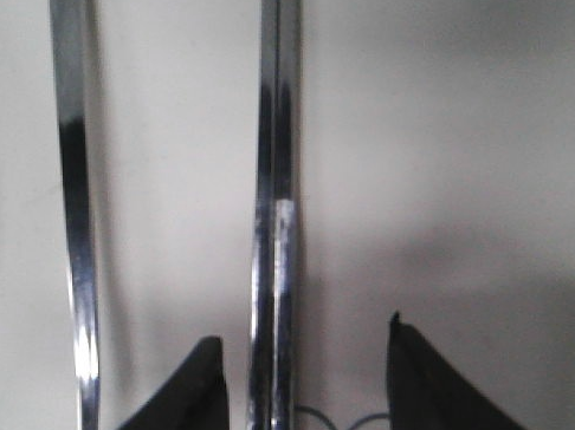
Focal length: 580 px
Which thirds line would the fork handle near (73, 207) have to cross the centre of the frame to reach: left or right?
Right

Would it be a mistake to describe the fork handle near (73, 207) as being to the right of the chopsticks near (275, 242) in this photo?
Yes

